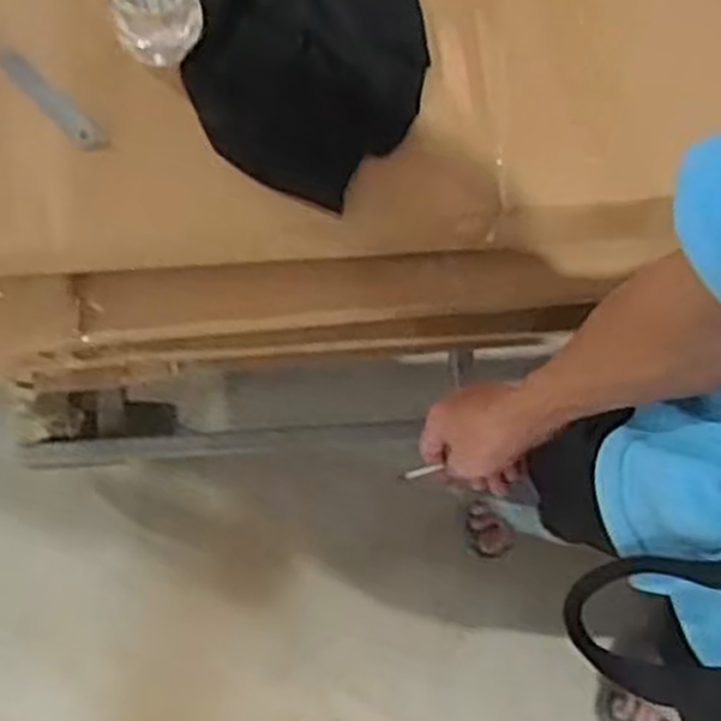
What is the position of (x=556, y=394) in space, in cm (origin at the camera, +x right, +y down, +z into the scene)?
(12.4, 2.0, 60.7)

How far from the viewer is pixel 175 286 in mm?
718

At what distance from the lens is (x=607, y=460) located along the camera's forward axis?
1.970 ft

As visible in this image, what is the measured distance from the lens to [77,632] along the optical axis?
52.84 inches

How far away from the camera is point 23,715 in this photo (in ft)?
4.406

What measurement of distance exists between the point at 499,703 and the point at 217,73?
103.7 cm

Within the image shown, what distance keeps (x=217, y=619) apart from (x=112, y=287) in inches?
30.40

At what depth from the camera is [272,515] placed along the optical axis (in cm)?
139.7

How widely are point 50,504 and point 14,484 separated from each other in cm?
6.8

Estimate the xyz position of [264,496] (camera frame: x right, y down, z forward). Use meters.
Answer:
(-0.143, 0.196, 1.401)

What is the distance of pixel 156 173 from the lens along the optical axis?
25.85 inches

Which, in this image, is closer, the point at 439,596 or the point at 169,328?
the point at 169,328

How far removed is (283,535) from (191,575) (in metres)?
0.142

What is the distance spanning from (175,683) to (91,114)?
94.7cm

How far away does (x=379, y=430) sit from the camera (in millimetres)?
1115

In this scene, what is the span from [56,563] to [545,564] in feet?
2.293

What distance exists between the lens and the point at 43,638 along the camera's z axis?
1.345 m

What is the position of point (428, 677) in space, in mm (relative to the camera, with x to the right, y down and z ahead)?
(95, 447, 1381)

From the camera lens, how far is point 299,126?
65.9 cm
